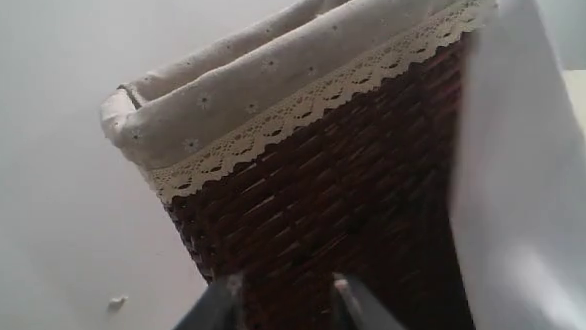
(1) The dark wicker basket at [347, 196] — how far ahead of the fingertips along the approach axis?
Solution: 24.2 centimeters
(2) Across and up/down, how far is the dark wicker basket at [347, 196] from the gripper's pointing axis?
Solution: 4.7 centimeters right, 7.0 centimeters down
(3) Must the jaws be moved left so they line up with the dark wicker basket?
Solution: No
